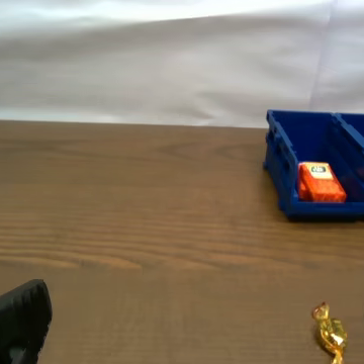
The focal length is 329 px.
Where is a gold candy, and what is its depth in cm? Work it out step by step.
Location: (329, 332)
Edge pixels: (320, 338), (343, 328)
Apparent size = sqrt((343 - 320)**2 + (338 - 328)**2) = 25 px
Physical size ~ 2.1 cm
Distance = focal length * physical size / apparent size = 329 * 2.1 / 25 = 27.6 cm
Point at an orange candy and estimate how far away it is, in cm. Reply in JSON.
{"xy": [321, 182], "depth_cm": 37.9}
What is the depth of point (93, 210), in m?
0.39
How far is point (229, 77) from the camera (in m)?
0.55
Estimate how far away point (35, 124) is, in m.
0.59
